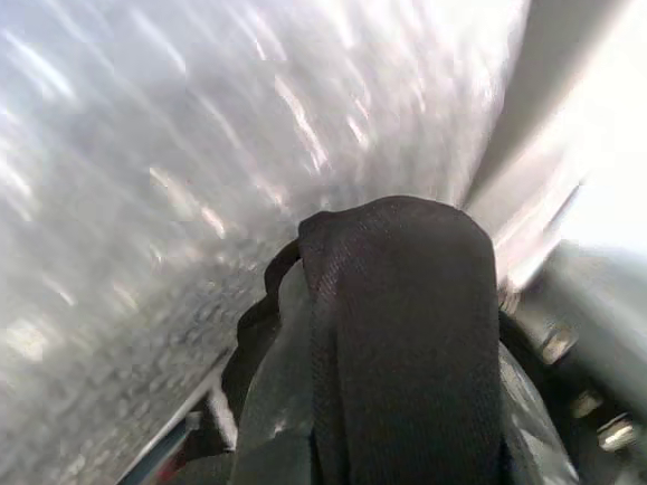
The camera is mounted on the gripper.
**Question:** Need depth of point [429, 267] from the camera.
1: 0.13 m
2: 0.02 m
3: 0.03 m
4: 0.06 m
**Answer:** 4: 0.06 m

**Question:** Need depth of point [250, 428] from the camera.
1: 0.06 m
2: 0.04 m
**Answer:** 1: 0.06 m

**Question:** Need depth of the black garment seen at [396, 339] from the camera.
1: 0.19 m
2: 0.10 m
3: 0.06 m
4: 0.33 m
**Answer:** 3: 0.06 m

